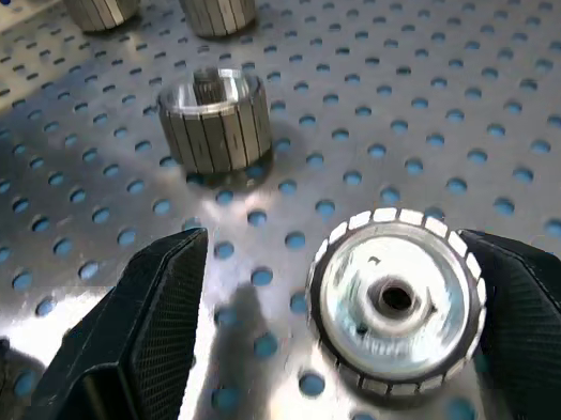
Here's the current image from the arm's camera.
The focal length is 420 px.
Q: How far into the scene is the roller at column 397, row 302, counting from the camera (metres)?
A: Maybe 0.09 meters.
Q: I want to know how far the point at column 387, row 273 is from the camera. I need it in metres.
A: 0.09 meters.
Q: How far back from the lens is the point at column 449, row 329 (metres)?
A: About 0.09 meters.
